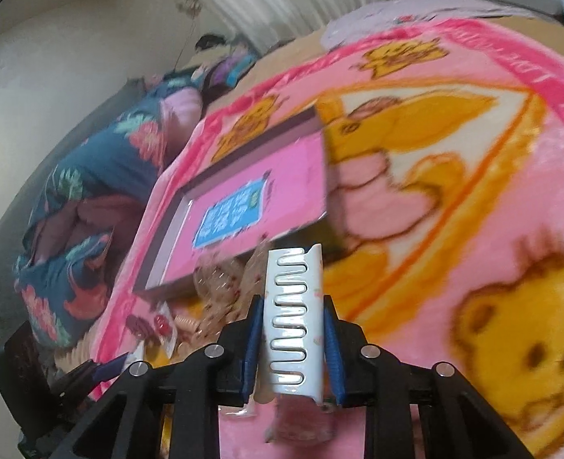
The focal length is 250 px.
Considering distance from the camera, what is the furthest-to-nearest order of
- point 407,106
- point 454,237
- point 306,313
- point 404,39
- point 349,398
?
point 404,39 > point 407,106 > point 454,237 > point 306,313 > point 349,398

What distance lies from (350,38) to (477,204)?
0.707m

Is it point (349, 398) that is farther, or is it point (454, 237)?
point (454, 237)

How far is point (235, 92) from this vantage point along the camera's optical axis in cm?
103.6

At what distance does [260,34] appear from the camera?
2.058 metres

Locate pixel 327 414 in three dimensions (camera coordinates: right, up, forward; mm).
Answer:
(24, -101, 110)

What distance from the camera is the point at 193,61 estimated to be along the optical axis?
6.276 ft

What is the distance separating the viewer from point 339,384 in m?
0.066

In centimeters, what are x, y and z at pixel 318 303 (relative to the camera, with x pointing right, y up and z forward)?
(1.6, -3.2, 10.4)

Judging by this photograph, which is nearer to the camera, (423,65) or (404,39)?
(423,65)

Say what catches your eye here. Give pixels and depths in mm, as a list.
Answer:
- white hair clip (294,324): 100 mm
- blanket (478,201): 149 mm

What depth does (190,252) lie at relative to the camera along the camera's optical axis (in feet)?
1.134

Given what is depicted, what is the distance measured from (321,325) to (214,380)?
51mm

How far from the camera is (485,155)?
163 millimetres

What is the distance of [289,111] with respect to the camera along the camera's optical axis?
459 mm

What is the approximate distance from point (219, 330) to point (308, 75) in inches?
24.18

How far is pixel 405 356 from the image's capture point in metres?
0.122

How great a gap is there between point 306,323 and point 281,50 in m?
1.597
